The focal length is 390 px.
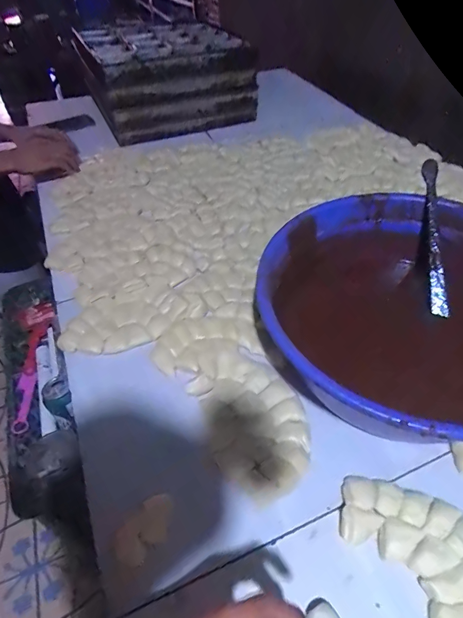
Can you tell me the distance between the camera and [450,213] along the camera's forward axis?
2.060ft

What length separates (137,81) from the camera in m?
1.045

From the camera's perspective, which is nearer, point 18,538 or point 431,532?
point 431,532

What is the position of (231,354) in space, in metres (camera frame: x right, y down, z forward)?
(0.000, 0.071, 0.614)

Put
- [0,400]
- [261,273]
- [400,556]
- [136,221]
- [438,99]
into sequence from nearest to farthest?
[400,556] → [261,273] → [136,221] → [438,99] → [0,400]

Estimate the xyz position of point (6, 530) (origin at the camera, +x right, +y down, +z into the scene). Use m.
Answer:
(-0.765, 0.752, 1.329)

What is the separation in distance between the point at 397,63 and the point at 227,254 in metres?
0.814

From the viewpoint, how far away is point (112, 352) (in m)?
0.632

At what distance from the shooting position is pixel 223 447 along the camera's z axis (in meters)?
0.514

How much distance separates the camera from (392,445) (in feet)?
1.710

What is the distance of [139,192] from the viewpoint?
3.118 ft

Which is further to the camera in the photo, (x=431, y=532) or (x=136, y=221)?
(x=136, y=221)

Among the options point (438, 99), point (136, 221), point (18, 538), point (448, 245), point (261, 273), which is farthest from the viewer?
point (18, 538)

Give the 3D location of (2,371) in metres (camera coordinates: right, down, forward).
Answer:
(-1.050, 0.285, 1.792)

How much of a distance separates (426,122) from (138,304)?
974 millimetres

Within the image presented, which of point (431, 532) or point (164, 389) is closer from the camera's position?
point (431, 532)

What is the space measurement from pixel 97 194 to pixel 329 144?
2.126 feet

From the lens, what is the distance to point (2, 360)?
1.841 m

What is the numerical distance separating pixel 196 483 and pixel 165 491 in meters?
0.038

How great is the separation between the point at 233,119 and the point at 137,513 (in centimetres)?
112.4

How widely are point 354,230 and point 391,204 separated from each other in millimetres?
75

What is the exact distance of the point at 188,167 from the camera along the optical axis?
3.366 feet

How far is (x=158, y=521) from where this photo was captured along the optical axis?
1.510ft
